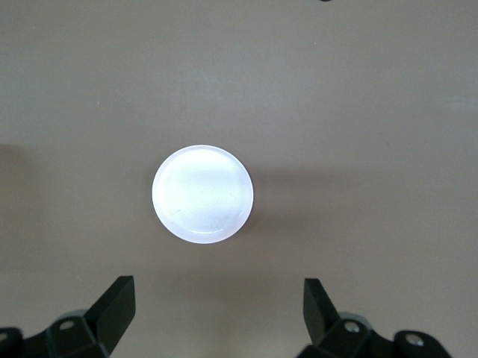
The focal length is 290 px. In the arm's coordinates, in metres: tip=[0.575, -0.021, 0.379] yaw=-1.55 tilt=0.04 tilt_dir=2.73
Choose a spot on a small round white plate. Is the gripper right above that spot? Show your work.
Small round white plate: at (203, 192)
Spot straight below the gripper: (236, 180)
Gap right in the image ≈ -0.062 m
Gap up in the image ≈ -0.020 m
Image right, in the arm's axes = (cos(yaw), sin(yaw)) = (cos(-1.55), sin(-1.55)) = (0.021, -1.000)
Image up, in the arm's axes = (-sin(yaw), cos(yaw)) = (1.000, 0.021)
Move = gap right · image right + gap up · image up = -0.062 · (0.021, -1.000) + (-0.020) · (1.000, 0.021) = (-0.021, 0.062) m
Goal = tip + move = (0.575, -0.021) + (-0.021, 0.062) = (0.554, 0.041) m
Distance to move = √((-0.021)² + 0.062²) = 0.065 m
Lined up (within 0.02 m)? 0.065 ≥ 0.02, so no
